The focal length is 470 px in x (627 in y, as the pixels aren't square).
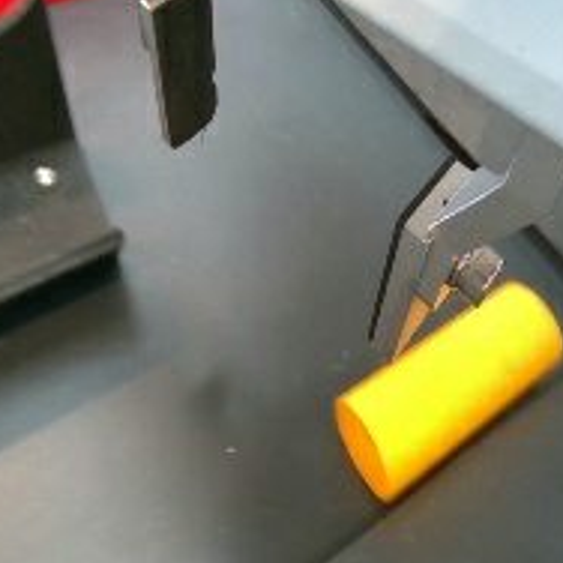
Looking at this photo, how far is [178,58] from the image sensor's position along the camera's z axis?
0.484ft

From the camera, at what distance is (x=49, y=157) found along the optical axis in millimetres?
256

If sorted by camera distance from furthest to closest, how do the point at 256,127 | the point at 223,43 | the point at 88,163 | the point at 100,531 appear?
the point at 223,43 → the point at 256,127 → the point at 88,163 → the point at 100,531

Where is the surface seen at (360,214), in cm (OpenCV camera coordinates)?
(4.4, -2.8, 26.4)

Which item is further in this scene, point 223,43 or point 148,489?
point 223,43

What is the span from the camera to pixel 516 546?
14.3 centimetres

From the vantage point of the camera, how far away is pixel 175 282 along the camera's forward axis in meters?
0.230

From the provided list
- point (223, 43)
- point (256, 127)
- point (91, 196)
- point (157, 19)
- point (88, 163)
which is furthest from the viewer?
point (223, 43)

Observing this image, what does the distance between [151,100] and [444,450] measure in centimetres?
23.4

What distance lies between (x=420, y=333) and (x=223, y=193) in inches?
4.73

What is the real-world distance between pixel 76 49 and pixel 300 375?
9.63 inches

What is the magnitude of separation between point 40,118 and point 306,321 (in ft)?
0.547

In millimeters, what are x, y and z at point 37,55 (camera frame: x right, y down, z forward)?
(-124, -86, 232)

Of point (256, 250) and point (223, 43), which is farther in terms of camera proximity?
point (223, 43)

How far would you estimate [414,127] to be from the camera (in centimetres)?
30.7

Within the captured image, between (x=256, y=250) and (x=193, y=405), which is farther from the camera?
(x=256, y=250)

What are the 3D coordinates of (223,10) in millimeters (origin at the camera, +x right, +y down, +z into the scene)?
(-45, -157, 363)

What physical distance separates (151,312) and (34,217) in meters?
0.075

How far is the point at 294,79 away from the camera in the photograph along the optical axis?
0.324 meters

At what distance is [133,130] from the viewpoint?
28.4 cm

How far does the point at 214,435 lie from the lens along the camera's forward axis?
192mm

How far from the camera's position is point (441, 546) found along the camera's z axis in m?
0.151
